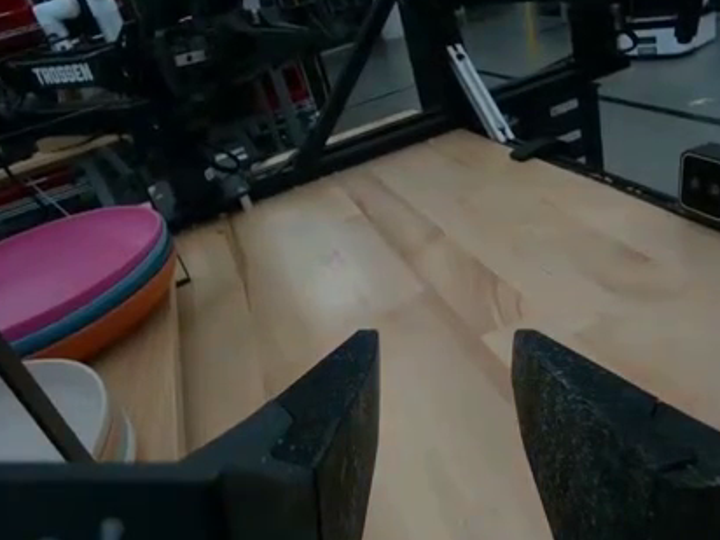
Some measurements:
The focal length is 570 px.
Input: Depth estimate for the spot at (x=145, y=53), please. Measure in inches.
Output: ~24.3 inches
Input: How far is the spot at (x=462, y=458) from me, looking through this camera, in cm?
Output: ~29.6 centimeters
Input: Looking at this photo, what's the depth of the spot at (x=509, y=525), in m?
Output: ~0.255 meters
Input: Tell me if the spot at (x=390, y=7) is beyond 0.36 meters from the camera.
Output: yes
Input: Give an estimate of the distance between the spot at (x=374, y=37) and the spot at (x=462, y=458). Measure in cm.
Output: ~60.7 centimeters
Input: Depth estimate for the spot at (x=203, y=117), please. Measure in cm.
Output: ~68.0 centimeters
